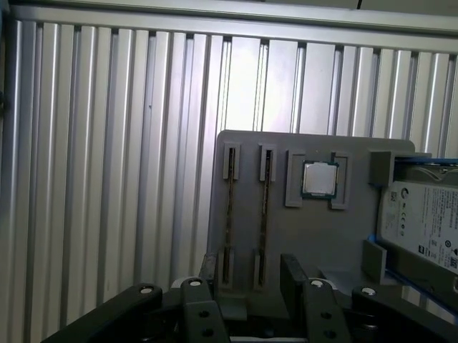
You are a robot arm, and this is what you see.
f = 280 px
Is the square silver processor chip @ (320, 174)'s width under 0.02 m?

no

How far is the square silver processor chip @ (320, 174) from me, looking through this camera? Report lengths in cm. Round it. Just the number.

28

